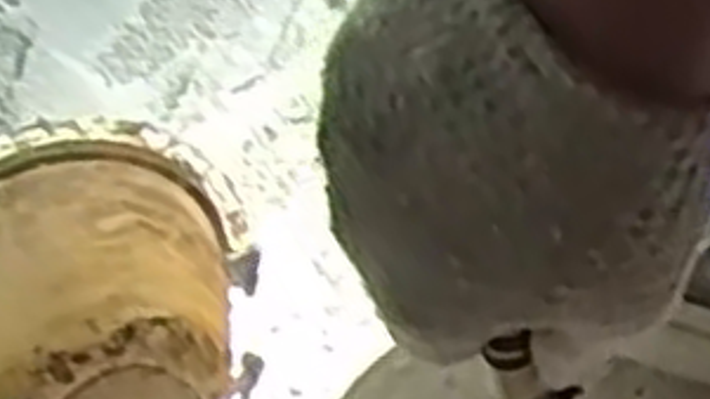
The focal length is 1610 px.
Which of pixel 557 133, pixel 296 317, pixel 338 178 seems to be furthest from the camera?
pixel 296 317

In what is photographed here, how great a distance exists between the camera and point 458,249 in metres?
0.36

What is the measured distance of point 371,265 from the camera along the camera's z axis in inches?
14.75

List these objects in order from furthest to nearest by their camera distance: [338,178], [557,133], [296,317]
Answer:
[296,317] → [338,178] → [557,133]

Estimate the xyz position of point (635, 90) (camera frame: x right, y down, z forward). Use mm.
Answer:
(58, -22, 329)

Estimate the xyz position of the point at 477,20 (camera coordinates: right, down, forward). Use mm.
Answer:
(26, -38, 347)

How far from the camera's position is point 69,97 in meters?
0.58

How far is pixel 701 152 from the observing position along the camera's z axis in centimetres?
34.2

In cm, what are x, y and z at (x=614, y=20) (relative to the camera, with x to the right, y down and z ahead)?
(5.3, -3.6, 32.6)

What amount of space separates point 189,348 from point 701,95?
29.1 centimetres

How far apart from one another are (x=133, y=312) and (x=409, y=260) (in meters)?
0.24

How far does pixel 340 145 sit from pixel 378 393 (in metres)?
0.21

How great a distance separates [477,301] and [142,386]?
0.800 ft

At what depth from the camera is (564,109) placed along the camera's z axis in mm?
334

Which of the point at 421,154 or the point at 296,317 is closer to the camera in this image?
the point at 421,154

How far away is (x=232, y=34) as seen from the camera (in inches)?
24.93

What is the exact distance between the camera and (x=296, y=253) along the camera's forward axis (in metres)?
0.61

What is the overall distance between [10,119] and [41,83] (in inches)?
0.63

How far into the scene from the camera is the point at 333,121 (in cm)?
38.0

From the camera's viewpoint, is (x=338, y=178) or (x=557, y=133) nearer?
(x=557, y=133)

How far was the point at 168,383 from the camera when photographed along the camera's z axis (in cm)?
57.8

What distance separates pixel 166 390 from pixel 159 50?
0.13 meters
